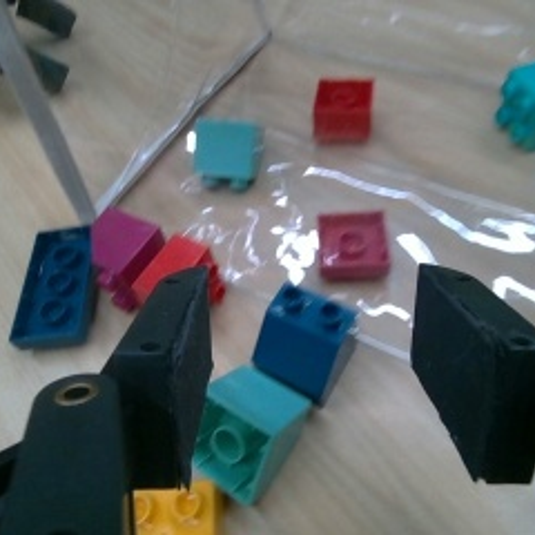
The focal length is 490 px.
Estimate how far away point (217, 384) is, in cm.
17.4
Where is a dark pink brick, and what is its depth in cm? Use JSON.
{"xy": [353, 241], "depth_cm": 22.4}
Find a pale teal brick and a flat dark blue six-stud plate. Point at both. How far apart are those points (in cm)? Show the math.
Pale teal brick: at (228, 148), depth ≈ 25.2 cm
Flat dark blue six-stud plate: at (56, 286), depth ≈ 23.3 cm
Offset across the image ≈ 10.8 cm
Depth offset = 25.2 - 23.3 = 1.9 cm
Total distance = √(offset across the image² + depth offset²) = √(10.8² + 1.9²) = 11.0 cm
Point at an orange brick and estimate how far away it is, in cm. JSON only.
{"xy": [159, 509], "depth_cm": 15.6}
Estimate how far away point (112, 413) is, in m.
0.063
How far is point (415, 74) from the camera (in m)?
0.308
